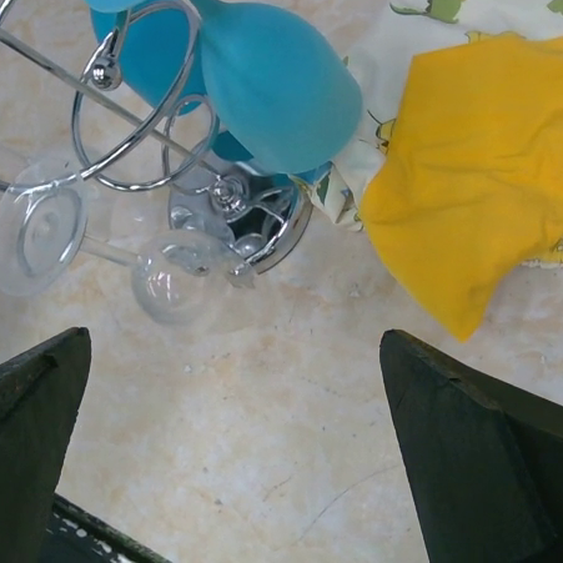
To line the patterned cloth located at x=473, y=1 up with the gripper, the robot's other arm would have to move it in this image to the left.
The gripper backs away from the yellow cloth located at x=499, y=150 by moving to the left.
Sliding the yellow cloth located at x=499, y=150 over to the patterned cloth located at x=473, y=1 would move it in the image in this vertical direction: up.
